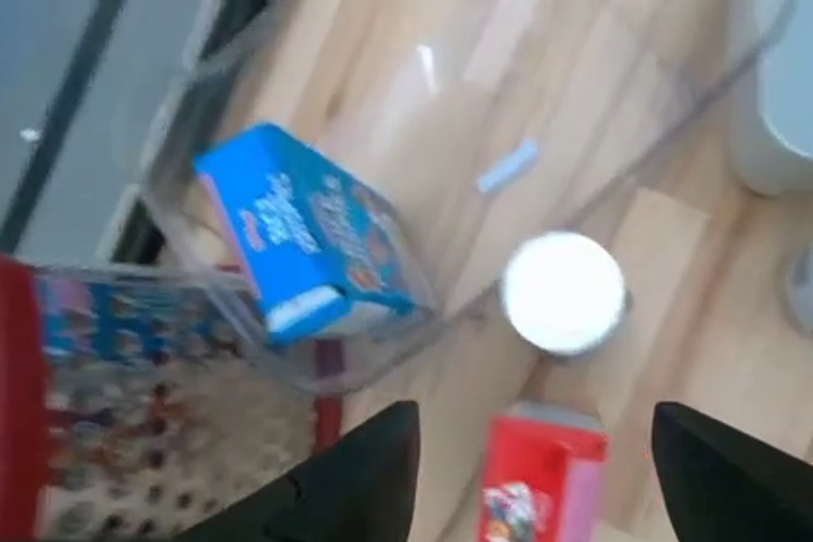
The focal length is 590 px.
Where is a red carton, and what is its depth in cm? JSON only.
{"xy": [548, 441], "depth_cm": 20.3}
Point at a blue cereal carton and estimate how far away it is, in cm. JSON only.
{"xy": [308, 217], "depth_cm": 21.6}
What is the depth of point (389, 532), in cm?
8.6
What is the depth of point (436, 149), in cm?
34.2
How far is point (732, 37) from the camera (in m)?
0.318
